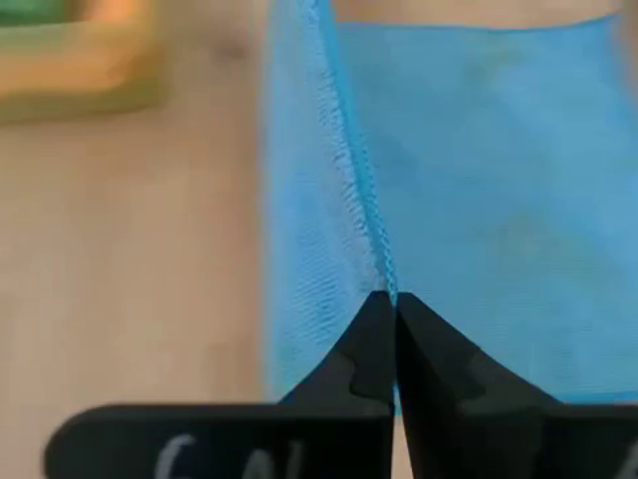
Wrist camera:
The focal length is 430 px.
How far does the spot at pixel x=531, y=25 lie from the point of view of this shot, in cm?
34.1
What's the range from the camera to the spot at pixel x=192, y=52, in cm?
32.6
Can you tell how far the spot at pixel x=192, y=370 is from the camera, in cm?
21.9
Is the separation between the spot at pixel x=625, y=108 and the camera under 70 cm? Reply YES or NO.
YES
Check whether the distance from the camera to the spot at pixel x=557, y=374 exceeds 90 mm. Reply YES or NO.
YES
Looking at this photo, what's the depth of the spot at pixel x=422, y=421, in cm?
7.5
